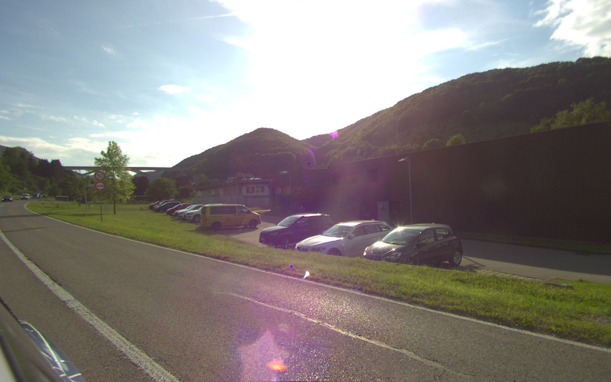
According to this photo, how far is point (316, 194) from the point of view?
111ft

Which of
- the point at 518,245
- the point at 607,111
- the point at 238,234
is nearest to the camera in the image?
the point at 518,245

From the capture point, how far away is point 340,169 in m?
31.4

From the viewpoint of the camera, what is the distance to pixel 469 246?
15.4 m

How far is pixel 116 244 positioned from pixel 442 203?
19.8 meters

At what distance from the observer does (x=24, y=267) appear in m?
6.77

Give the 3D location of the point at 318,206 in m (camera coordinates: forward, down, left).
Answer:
(35.24, 1.81, -1.98)

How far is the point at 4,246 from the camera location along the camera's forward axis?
9.89 metres

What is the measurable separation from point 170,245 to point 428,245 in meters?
8.05

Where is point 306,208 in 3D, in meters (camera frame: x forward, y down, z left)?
(32.48, 1.83, -0.56)

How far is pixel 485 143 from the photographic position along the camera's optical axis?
19511 millimetres

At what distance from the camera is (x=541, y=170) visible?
17.1 meters

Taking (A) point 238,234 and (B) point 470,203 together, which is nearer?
(B) point 470,203

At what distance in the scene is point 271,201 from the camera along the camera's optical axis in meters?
45.4

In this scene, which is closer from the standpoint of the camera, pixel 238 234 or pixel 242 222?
pixel 238 234

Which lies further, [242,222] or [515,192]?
[242,222]

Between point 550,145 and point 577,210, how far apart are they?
3.42 m

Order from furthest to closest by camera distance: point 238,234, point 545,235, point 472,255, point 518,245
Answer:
point 238,234, point 545,235, point 518,245, point 472,255

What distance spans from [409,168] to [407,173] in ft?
1.40

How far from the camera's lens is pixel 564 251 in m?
13.7

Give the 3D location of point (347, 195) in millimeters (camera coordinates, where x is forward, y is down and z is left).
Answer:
(31018, 528, -4538)

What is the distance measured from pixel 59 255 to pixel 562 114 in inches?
2527

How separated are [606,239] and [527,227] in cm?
332
